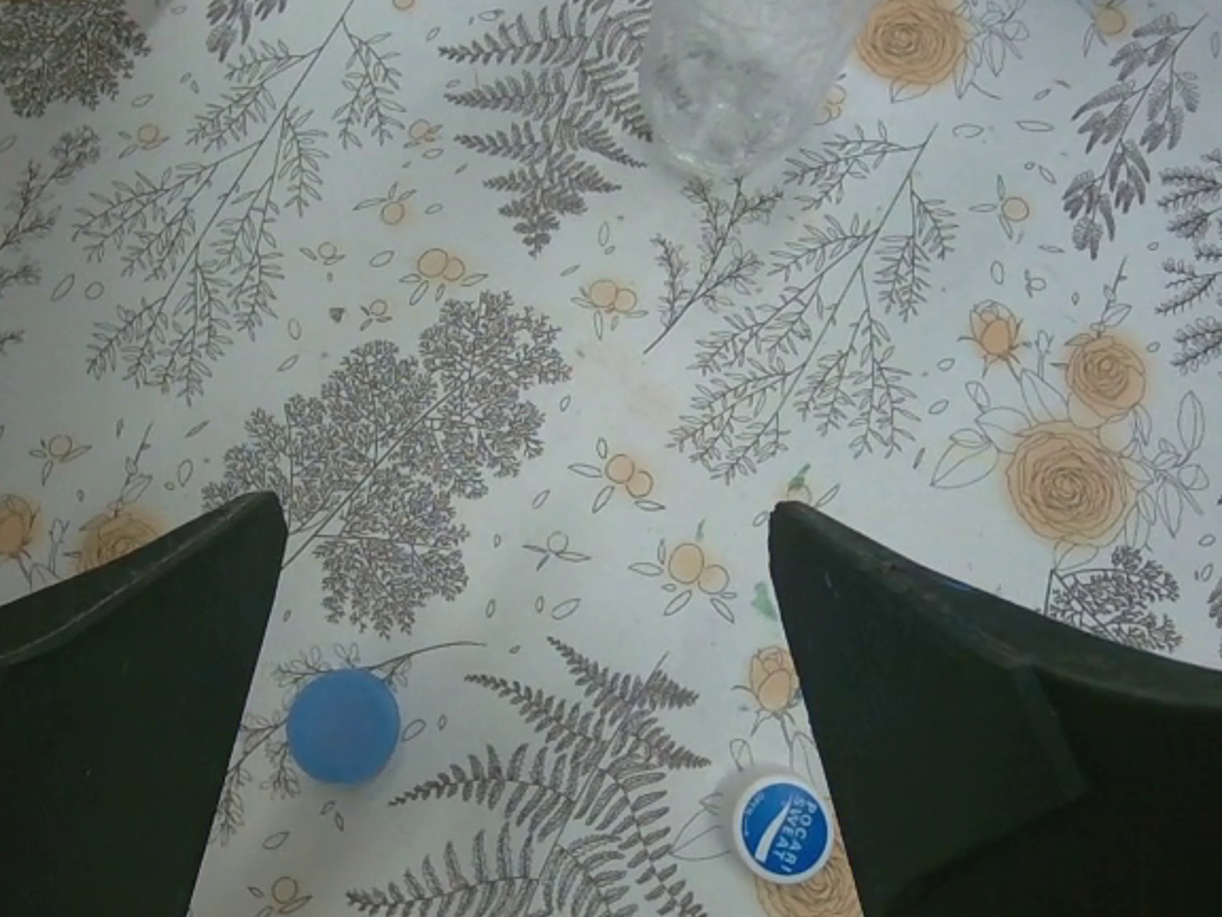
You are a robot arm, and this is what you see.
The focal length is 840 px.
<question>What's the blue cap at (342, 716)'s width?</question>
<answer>Roughly 0.033 m</answer>
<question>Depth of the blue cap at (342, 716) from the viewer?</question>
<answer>Roughly 0.250 m</answer>
